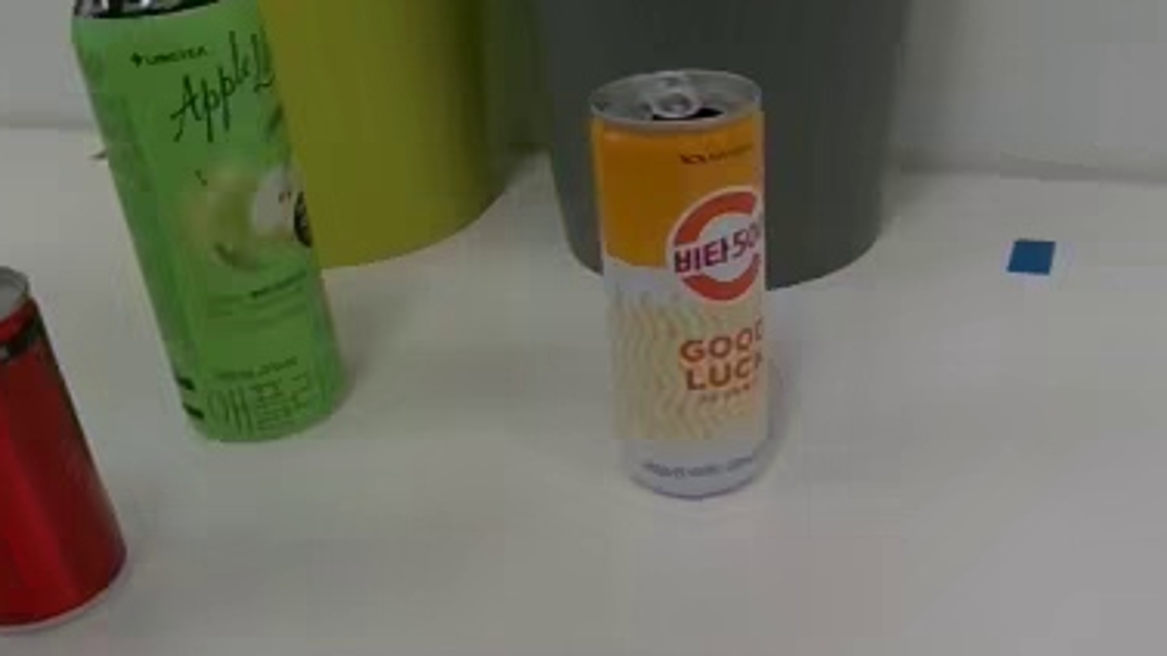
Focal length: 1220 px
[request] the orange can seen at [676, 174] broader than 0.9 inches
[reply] Yes
